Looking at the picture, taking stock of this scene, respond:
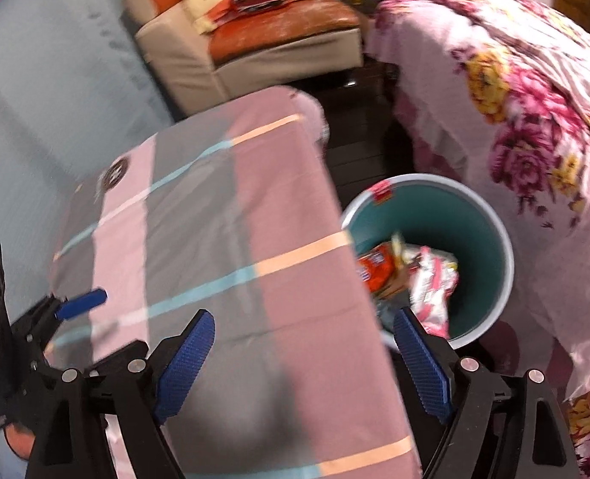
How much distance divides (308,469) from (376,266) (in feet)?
0.884

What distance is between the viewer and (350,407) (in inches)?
7.47

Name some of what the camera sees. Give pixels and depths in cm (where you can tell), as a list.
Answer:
- flowered bed (564, 147)
- teal bin (485, 241): 29.0 cm
- trash wrappers (429, 279): 27.7 cm

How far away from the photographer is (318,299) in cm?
24.0

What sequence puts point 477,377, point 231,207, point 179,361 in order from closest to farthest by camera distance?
point 477,377, point 179,361, point 231,207

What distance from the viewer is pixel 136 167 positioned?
42.0 cm

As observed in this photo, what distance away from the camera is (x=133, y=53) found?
28.22 inches

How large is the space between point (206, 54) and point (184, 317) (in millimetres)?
1120

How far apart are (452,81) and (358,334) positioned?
445mm

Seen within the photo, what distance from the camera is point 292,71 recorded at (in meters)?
0.984

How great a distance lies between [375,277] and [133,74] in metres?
1.100

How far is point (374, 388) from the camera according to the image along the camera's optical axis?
19.3cm

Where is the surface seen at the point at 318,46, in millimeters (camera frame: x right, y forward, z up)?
(92, 879, 813)

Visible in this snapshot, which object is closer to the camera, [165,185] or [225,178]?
[225,178]

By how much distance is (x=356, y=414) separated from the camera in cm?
18.5

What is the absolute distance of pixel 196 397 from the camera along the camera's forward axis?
221mm

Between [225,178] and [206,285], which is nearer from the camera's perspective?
[206,285]

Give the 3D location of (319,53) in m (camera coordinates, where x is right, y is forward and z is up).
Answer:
(0.098, 0.911, 0.796)
